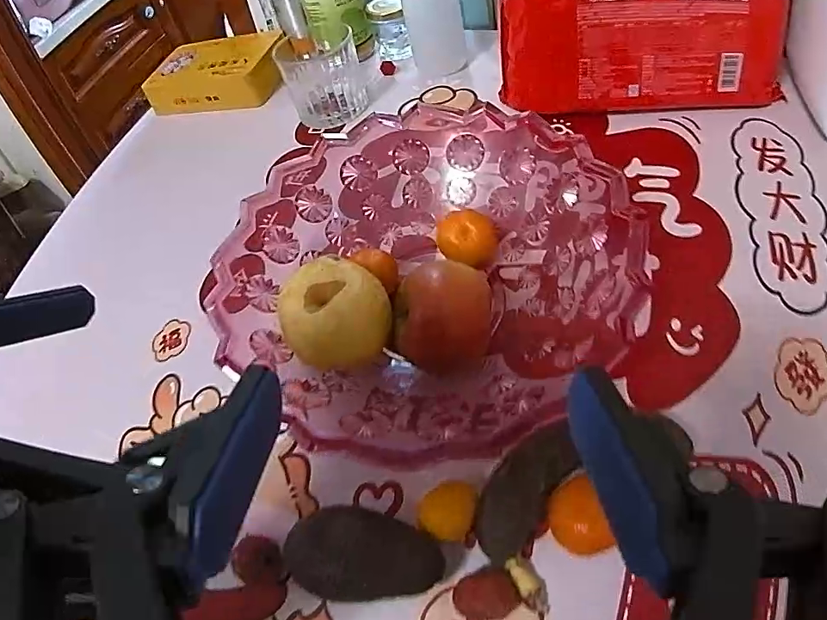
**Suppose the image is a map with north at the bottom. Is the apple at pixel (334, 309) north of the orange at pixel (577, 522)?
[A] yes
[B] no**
B

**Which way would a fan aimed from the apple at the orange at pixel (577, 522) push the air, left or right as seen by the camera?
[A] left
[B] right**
B

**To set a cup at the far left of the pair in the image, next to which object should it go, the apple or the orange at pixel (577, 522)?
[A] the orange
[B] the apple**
B

